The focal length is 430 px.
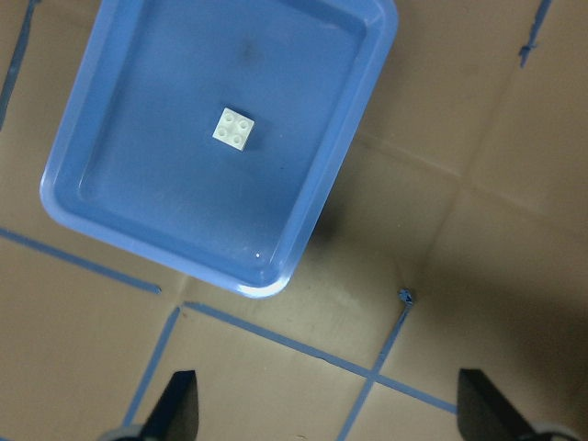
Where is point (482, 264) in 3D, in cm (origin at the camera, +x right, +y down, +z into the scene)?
(21.1, 4.7, 48.2)

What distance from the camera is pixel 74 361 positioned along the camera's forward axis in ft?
1.565

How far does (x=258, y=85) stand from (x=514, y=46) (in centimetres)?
27.2

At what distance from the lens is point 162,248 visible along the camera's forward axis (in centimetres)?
43.3

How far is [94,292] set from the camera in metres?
0.466

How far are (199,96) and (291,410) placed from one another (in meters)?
0.367

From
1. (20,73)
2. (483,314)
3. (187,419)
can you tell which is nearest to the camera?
(187,419)

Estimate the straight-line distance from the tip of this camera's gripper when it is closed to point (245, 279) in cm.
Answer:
29.2

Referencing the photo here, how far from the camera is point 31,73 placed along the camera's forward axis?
1.406ft

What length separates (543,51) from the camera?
17.71 inches

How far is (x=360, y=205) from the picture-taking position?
1.527ft

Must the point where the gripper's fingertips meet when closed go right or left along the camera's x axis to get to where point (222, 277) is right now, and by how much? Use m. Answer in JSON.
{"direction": "left", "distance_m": 0.088}

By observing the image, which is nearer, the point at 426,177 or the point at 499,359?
the point at 426,177

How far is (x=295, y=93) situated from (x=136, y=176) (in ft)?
0.617

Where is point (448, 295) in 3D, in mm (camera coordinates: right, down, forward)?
(174, 83, 486)

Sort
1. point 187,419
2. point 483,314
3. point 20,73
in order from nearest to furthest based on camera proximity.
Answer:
point 187,419 → point 20,73 → point 483,314

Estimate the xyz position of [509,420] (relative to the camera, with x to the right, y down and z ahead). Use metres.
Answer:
(0.056, 0.052, 0.112)

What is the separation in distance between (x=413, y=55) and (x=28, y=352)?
1.736ft

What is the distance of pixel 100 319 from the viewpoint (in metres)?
0.471

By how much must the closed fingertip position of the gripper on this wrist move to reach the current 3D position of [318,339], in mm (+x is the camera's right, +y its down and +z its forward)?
(13, 76, 327)

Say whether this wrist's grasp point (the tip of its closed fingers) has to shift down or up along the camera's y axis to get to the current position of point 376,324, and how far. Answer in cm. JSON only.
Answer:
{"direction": "down", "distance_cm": 6.0}

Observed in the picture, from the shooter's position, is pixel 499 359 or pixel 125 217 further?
pixel 499 359

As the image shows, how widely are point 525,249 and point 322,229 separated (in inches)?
9.19

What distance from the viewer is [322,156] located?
44.0cm

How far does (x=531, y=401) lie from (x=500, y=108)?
1.144 ft

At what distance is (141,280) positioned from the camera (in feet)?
1.532

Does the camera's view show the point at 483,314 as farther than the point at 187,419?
Yes
